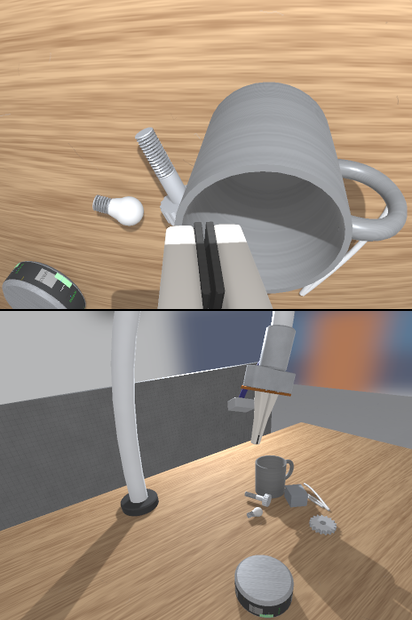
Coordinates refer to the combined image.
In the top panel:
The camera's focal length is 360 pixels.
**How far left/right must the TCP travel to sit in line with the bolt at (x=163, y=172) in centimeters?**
0.9 cm left

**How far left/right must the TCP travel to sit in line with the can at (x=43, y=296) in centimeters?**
11.8 cm left

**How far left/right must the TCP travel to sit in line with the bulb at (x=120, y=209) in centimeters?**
3.7 cm left

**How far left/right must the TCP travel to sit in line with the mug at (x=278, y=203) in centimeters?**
5.8 cm right

